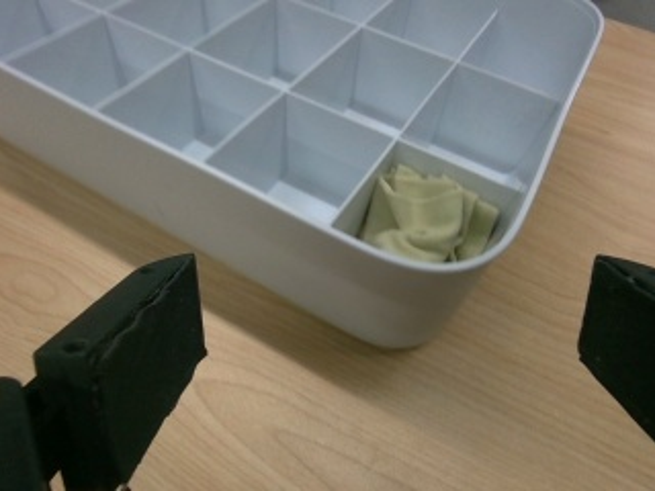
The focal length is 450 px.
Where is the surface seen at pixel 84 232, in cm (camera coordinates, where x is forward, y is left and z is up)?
(23.4, 12.4, 0.7)

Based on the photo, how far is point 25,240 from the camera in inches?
9.01

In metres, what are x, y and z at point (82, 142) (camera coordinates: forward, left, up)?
(0.196, 0.104, 0.044)

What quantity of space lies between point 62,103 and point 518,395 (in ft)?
0.73

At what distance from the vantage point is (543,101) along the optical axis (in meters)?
0.23

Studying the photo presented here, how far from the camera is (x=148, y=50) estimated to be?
0.829ft

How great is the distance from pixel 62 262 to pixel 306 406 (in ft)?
0.45

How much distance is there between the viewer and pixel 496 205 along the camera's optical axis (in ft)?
0.64

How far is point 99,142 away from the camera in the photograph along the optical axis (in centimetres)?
18.5

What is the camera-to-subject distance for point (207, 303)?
212mm

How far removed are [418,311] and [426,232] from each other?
0.04 meters

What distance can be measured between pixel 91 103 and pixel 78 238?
93 millimetres

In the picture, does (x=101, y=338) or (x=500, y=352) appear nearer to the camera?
(x=101, y=338)

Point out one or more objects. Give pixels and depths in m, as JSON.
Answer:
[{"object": "cloth", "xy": [428, 215], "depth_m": 0.191}, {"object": "tray", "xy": [228, 217], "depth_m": 0.172}]

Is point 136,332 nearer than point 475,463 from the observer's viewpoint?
Yes

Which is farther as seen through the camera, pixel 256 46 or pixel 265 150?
pixel 256 46

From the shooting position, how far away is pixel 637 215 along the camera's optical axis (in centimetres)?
25.5

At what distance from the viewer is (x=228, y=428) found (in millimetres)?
179
